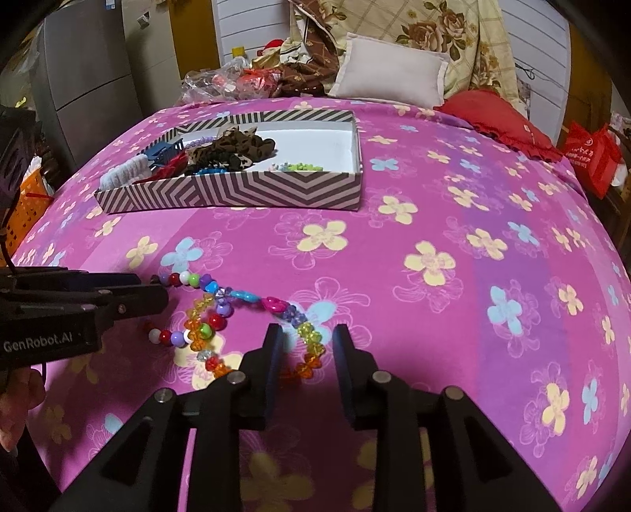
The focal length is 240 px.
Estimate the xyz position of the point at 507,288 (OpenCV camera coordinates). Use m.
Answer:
(0.159, 0.015, 0.139)

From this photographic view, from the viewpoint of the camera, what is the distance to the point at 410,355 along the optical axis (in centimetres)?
11.9

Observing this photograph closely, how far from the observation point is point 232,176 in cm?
18.6

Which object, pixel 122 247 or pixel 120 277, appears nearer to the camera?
pixel 120 277

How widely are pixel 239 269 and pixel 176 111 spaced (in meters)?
0.87

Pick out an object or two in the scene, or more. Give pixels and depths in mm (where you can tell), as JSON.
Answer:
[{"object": "orange crystal bracelet", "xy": [312, 347]}, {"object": "box", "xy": [237, 191], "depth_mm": 199}, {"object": "red bag", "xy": [592, 154]}]

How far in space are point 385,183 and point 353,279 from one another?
0.13 metres

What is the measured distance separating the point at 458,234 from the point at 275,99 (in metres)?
0.66

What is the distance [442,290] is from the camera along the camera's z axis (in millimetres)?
144

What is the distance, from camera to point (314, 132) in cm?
33.4

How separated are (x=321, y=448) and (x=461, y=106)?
0.81 meters

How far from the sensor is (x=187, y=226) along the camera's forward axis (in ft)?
0.67

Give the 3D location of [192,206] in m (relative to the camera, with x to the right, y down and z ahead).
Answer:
(-0.116, -0.065, 0.225)

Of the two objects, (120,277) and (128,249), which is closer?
(120,277)

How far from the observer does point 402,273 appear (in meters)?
0.16

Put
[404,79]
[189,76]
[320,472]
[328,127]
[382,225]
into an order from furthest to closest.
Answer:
[189,76], [404,79], [328,127], [382,225], [320,472]

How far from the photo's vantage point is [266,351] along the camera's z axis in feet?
0.32

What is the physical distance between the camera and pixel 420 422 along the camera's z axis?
64mm
